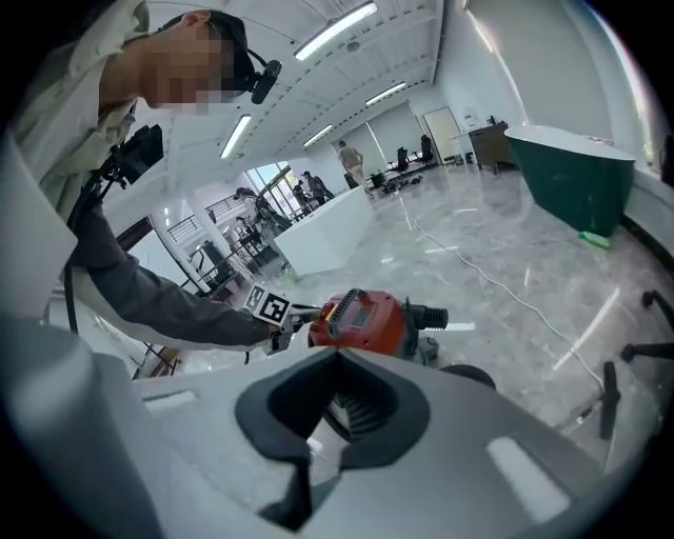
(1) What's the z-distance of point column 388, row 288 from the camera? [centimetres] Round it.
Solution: 102 cm.
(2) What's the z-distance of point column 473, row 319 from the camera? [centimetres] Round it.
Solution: 56 cm.
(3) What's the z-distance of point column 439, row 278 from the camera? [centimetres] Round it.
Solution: 86 cm.
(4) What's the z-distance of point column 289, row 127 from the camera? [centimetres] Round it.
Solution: 330 cm.
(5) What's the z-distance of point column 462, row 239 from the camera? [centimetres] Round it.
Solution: 101 cm.
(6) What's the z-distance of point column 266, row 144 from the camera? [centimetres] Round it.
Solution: 354 cm.
